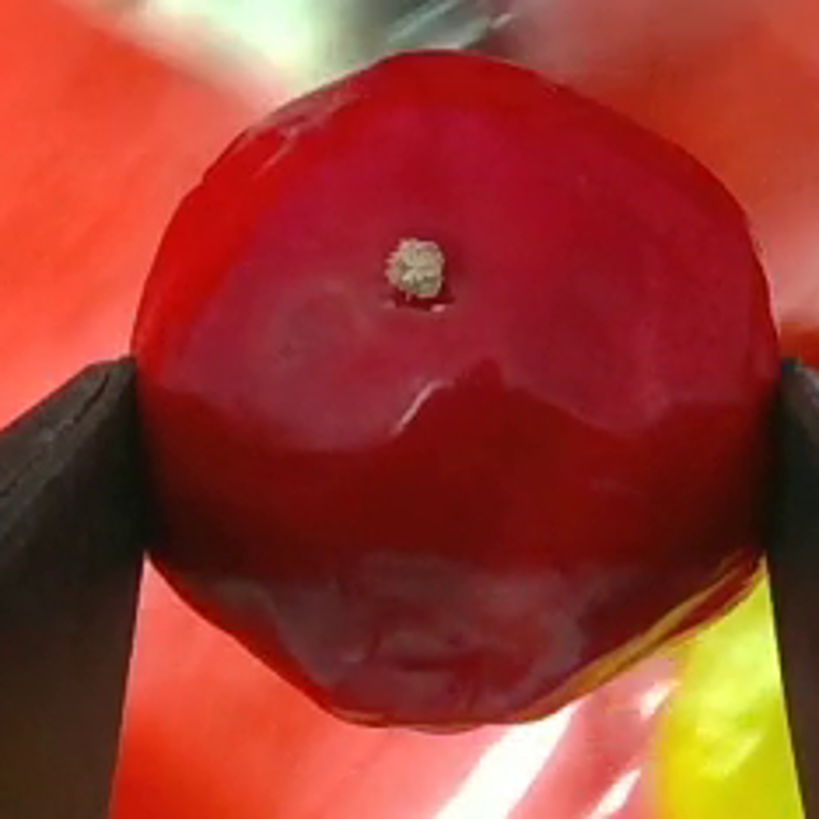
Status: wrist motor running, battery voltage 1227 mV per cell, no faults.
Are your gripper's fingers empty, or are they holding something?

Holding something

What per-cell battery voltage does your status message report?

1227 mV

In this picture, how far from the camera is the dark red round fruit at <453, 369>? In m, please. Digits only.

0.122

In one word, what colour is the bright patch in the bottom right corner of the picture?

Yellow

Let me know whether the dark red round fruit at <453, 369> exceeds 0.03m in width. (yes/no)

Yes.

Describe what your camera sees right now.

A glossy, dark red, round object with a small pale beige spot on it sits between two dark gripper fingers. The background is blurry and mostly bright red, with shiny white highlights and a yellow patch at the lower right.

